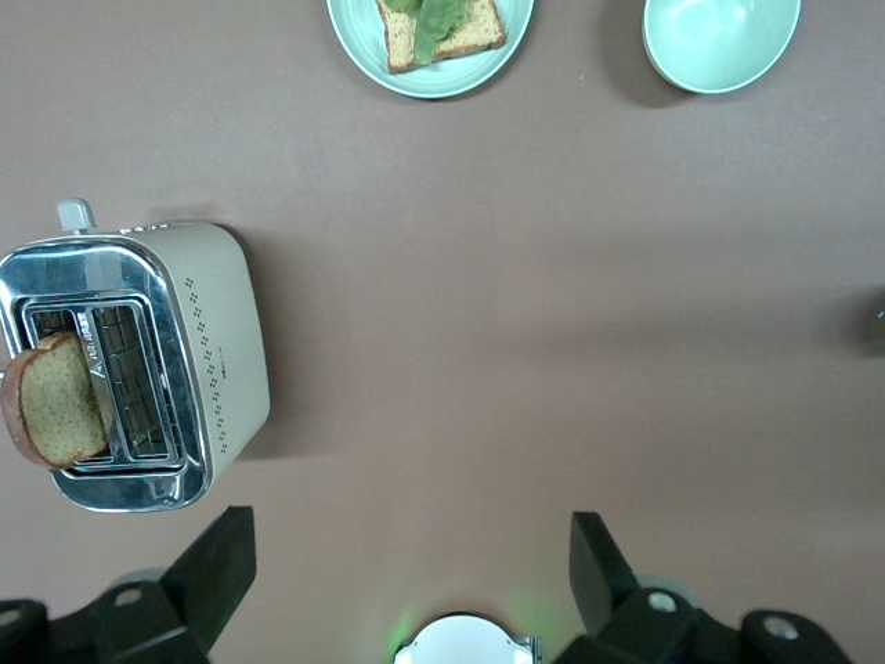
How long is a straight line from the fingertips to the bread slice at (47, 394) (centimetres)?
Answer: about 40.1 cm
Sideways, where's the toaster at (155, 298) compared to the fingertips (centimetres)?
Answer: 22.7 cm left
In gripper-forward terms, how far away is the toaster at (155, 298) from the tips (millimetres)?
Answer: about 276 mm
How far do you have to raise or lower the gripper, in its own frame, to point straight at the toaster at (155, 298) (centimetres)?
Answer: 7.1 cm up
